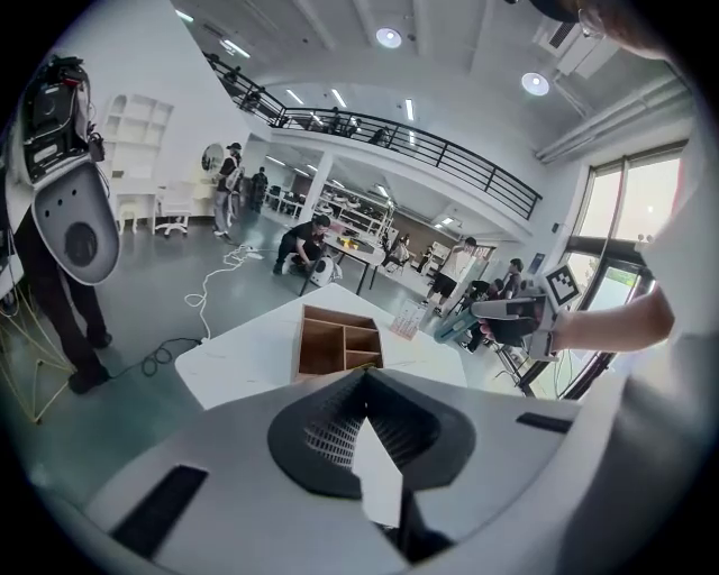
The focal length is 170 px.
Checking: how far is the spot at (517, 321) from my camera right now? A rough figure will do. Use a full sentence.
In this image, the depth of the spot at (517, 321) is roughly 0.2 m.
how far is it the spot at (218, 190) to the spot at (275, 315)
A rough figure will do. Use a full sentence.
The distance of the spot at (218, 190) from the spot at (275, 315) is about 3.7 m.
Need depth of the spot at (502, 365) from the camera. A rough figure will do. Use a full sentence.
The estimated depth of the spot at (502, 365) from the camera is 2.5 m.
